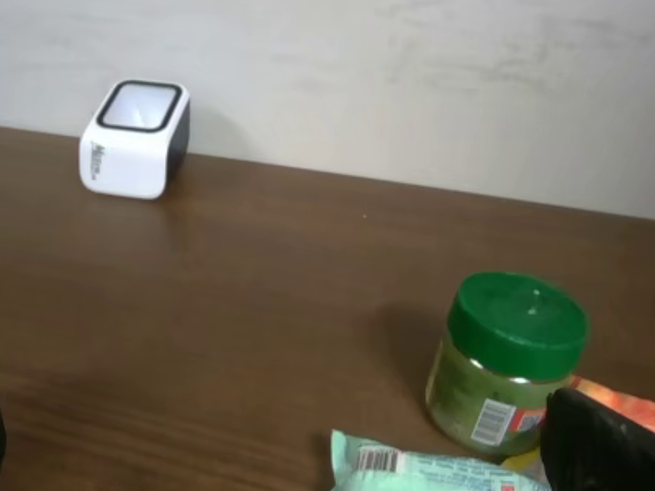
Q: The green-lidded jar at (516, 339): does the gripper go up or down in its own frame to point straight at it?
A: For pointing at the green-lidded jar at (516, 339), the required vertical shift in the tool frame is down.
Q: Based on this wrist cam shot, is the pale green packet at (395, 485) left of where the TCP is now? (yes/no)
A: No.
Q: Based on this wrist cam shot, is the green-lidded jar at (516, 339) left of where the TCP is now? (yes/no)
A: No.
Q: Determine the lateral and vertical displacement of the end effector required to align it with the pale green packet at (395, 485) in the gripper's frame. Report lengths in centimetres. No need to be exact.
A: It's 6 cm to the right and 13 cm down.
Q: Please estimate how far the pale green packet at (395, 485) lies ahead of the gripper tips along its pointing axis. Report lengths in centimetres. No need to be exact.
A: 9 cm in the pointing direction.
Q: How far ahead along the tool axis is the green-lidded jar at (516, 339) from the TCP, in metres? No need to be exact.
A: About 0.14 m along the axis.
